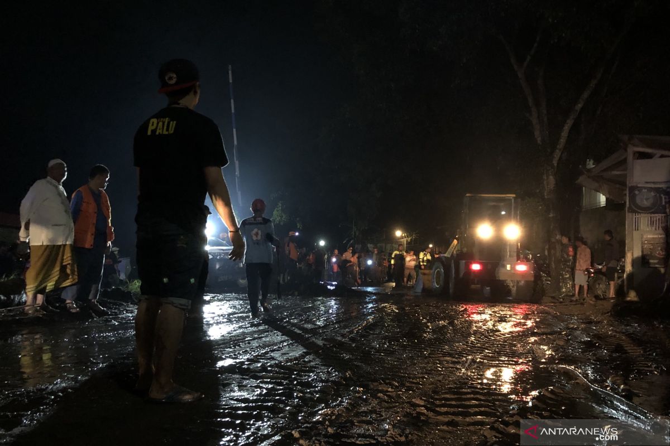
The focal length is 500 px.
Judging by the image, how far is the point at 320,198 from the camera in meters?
32.9

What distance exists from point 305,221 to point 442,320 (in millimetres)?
27418

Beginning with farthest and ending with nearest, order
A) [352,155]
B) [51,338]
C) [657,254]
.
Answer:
1. [352,155]
2. [657,254]
3. [51,338]

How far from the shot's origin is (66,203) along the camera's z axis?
6.00 meters

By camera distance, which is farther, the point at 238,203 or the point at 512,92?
the point at 238,203

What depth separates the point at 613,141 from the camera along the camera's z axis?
680 inches

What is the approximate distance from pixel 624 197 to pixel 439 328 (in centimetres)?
1081

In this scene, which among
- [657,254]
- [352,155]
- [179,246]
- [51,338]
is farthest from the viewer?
[352,155]

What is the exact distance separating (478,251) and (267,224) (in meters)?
8.06

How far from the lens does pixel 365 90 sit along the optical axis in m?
20.1

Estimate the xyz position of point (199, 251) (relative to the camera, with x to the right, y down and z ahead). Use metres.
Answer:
(-0.80, 0.17, 2.97)

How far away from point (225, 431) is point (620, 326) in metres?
6.67

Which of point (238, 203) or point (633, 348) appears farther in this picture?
point (238, 203)

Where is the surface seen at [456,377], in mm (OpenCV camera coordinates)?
(832, 1053, 3414)

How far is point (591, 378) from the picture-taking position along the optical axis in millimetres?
3631

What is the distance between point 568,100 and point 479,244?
22.1 ft

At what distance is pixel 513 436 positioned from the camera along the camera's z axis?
225 centimetres

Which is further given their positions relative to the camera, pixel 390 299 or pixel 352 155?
pixel 352 155

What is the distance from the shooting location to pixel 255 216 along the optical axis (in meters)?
7.65

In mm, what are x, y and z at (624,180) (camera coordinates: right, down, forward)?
(8288, -1207, 14328)

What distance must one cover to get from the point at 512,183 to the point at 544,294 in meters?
9.23

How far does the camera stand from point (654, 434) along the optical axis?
2.24 m

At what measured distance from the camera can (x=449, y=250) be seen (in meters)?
14.8
